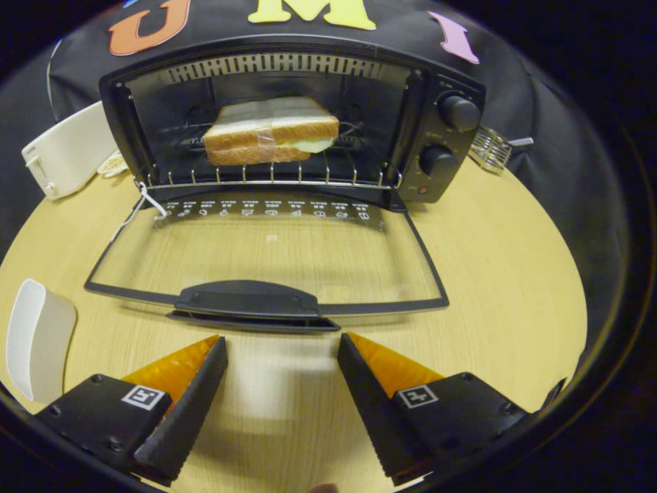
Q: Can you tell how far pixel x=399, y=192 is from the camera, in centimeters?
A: 21.5
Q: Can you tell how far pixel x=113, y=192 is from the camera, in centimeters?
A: 23.7
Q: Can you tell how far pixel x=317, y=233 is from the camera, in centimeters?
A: 21.5
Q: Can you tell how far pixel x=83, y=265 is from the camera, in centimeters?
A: 15.1
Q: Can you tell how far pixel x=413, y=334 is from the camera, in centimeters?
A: 15.7
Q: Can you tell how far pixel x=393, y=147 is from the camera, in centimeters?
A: 18.3
